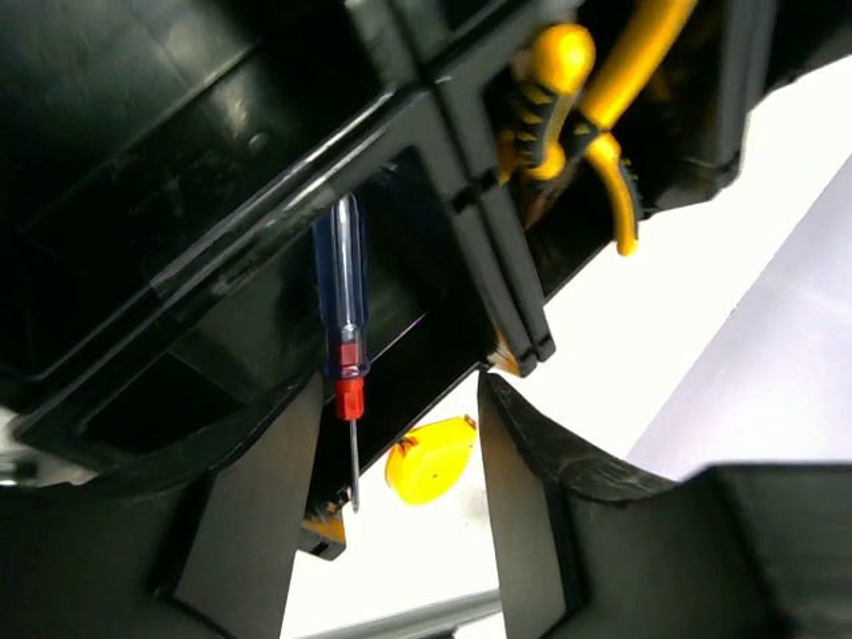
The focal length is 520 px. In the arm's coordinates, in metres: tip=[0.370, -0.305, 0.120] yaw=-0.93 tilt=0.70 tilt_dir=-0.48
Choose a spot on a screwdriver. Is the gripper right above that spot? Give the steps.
Screwdriver: at (338, 233)
Going straight down, the gripper lands at: (265, 263)
Error right in the picture ≈ 0.024 m
Error up in the picture ≈ 0.015 m
Picture right, in the arm's axes = (cos(yaw), sin(yaw)) = (cos(-0.93), sin(-0.93)) = (0.598, -0.802)
Picture up, in the arm's axes = (-sin(yaw), cos(yaw)) = (0.802, 0.598)
Move = error right × picture right + error up × picture up = 0.024 × (0.598, -0.802) + 0.015 × (0.802, 0.598) = (0.026, -0.010) m
Goal = tip + move = (0.370, -0.305) + (0.026, -0.010) = (0.396, -0.315) m
Length of the move = √(0.026² + (-0.010)²) = 0.028 m
Lined up (within 0.02 m)? 0.028 ≥ 0.02, so no
